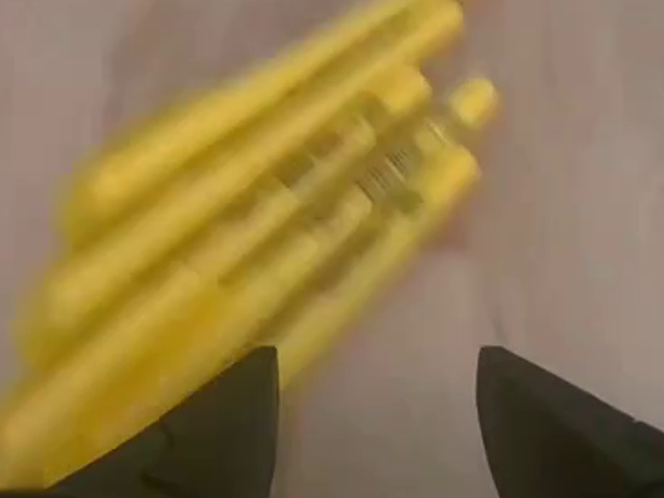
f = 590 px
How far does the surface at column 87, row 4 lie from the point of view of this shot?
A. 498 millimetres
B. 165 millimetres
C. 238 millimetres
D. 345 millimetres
B
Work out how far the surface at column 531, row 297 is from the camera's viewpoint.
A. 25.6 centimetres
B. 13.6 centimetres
B
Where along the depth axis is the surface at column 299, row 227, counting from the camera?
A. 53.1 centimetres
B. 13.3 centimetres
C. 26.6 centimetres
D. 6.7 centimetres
B
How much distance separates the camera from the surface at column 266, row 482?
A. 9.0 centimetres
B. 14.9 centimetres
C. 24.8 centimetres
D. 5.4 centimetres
A
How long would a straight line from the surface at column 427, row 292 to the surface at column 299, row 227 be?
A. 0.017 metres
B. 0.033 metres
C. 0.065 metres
B
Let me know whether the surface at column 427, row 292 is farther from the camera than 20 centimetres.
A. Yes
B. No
B
